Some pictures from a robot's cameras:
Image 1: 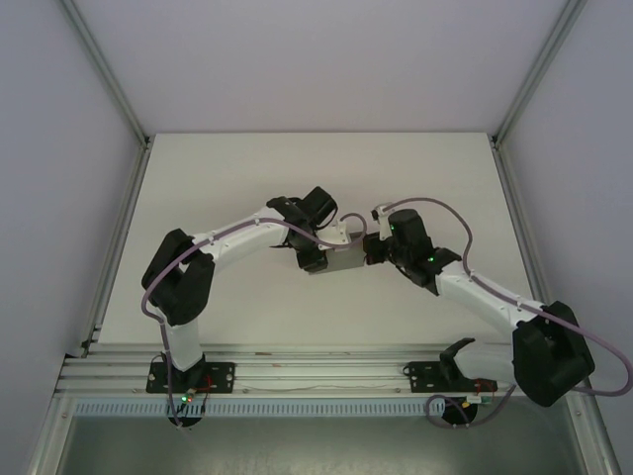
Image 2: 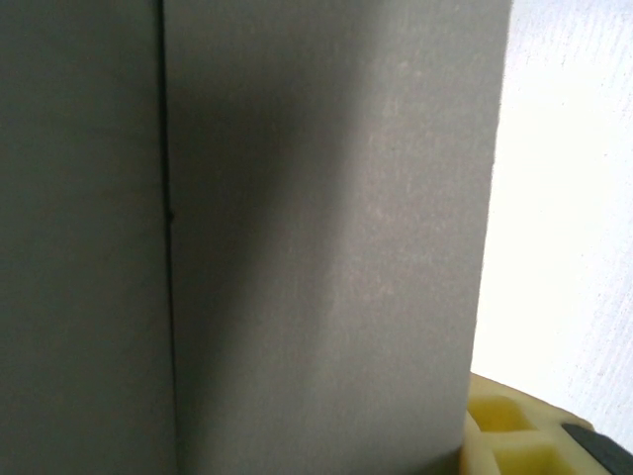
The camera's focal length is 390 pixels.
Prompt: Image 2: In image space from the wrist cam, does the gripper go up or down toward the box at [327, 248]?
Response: Up.

